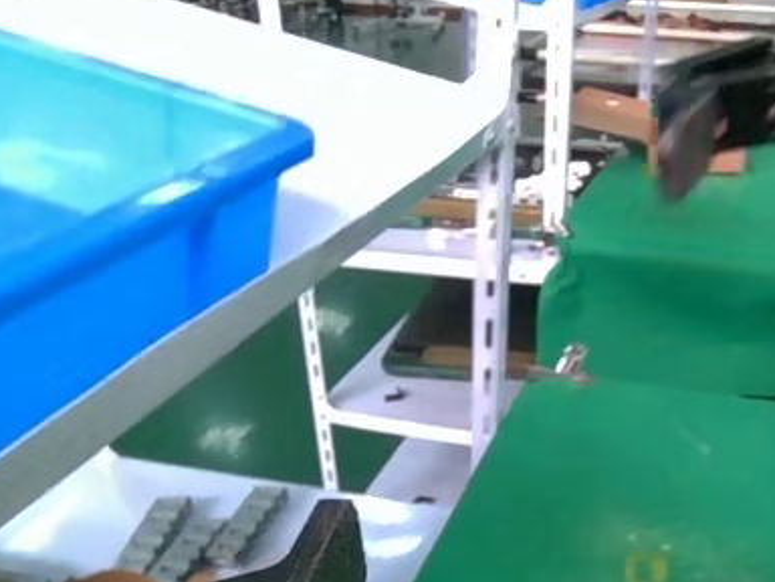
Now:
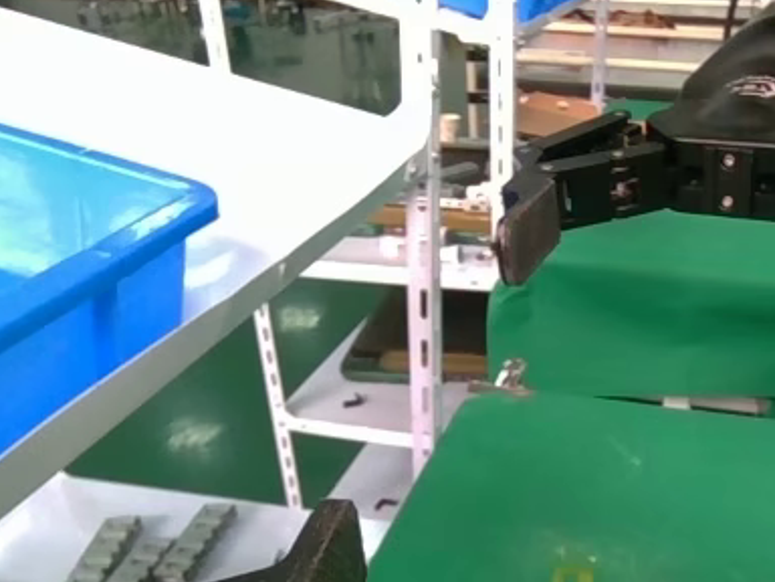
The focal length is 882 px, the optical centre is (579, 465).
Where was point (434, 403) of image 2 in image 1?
[497, 385]
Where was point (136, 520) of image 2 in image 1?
[187, 500]
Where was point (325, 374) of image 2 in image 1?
[366, 369]
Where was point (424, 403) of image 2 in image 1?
[486, 385]
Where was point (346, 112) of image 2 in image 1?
[418, 77]
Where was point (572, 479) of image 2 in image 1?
[640, 466]
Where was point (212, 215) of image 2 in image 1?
[307, 152]
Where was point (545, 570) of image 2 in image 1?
[618, 557]
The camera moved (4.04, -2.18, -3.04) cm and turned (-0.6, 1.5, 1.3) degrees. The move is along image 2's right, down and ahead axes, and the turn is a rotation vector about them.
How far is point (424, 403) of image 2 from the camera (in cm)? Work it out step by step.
Same point in image 1: (486, 385)
Lens distortion: small
Without the rotation = (486, 385) rotated by (0.6, -1.5, -1.3) degrees = (461, 378)
Shift in x = 461 - 424 = 37 px
Pixels from centre = 461 - 579 = -118 px
Depth = (focal length * move right - pixels from centre * move ahead) / shift = (882 * 4.04 - (-118) * (-3.04)) / 37 = (3563.28 - 358.72) / 37 = 3204.56 / 37 = 86.6 cm
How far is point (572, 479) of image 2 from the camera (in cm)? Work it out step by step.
Same point in image 1: (640, 466)
Lens distortion: small
Without the rotation = (640, 466) rotated by (0.6, -1.5, -1.3) degrees = (617, 456)
Shift in x = 617 - 572 = 45 px
Pixels from centre = 617 - 579 = 38 px
Depth = (focal length * move right - pixels from centre * move ahead) / shift = (882 * 4.04 - 38 * (-3.04)) / 45 = (3563.28 - (-115.52)) / 45 = 3678.8 / 45 = 81.8 cm
